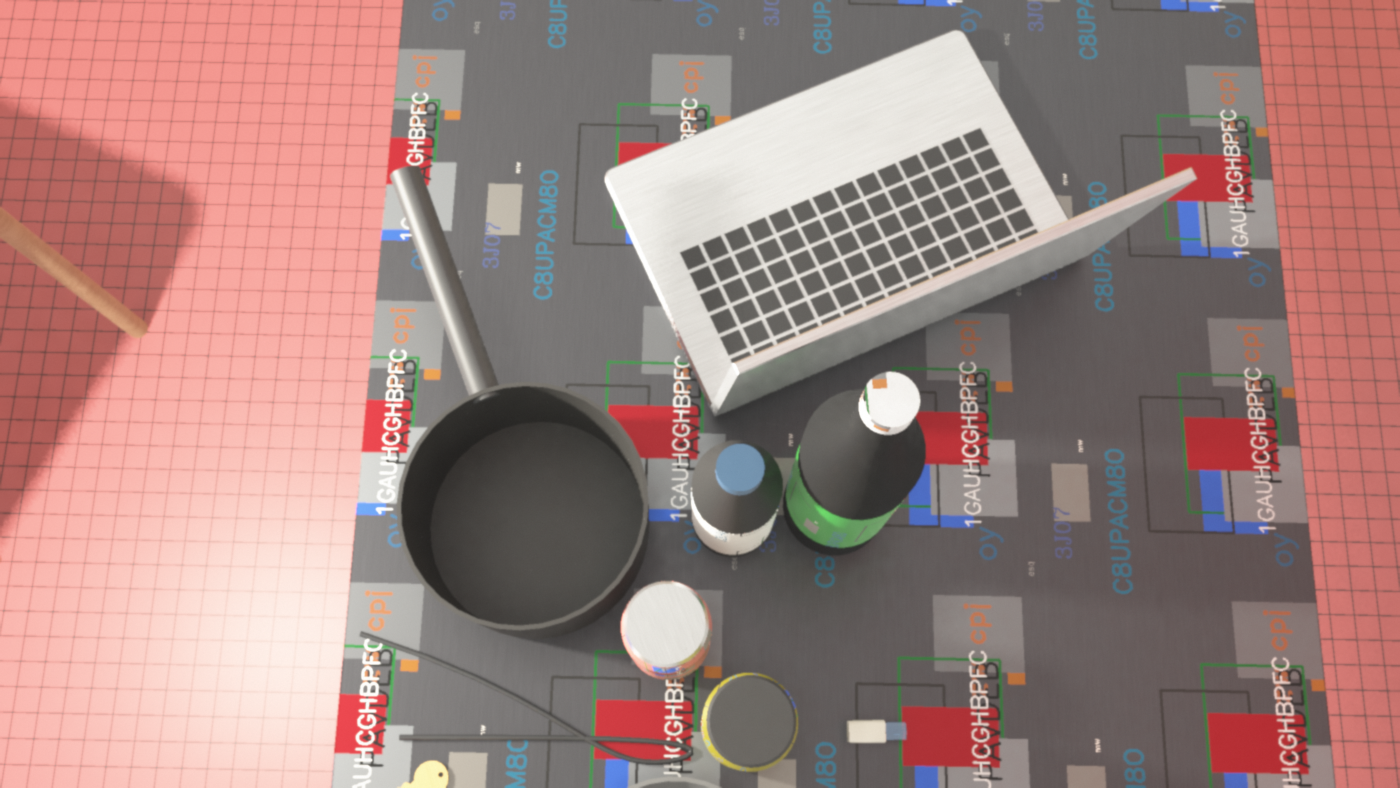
Query: Which is nearer to us in this shot, the surface at (866, 14) or the bottle @ (735, 497)?
Result: The bottle @ (735, 497)
Query: 200 cm: is the surface at (697, 208) farther than that from the camera?
Result: No
Query: What's the camera's distance to the key @ (429, 776)?
Result: 93.1 cm
Query: is the jar @ (667, 630) more distant from the lens than the surface at (1035, 144)
Result: No
